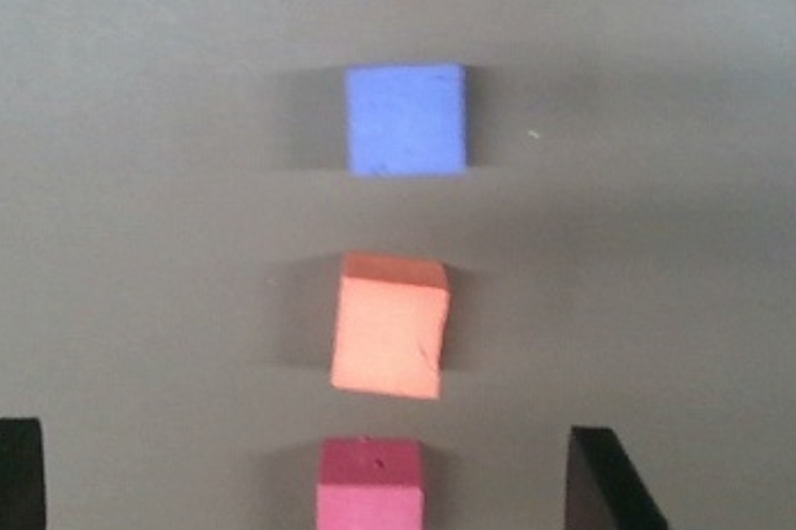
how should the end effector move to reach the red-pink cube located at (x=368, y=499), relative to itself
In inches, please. right by 0.5 inches; down by 6.8 inches; forward by 12.9 inches
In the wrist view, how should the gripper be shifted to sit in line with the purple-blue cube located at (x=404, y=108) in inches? right by 1.3 inches; up by 2.0 inches
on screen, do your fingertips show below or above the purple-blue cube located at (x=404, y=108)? below
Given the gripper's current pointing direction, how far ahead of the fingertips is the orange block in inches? 13.1 inches
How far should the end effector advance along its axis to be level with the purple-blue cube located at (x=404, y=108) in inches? 12.6 inches
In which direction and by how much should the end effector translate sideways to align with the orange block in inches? right by 1.1 inches
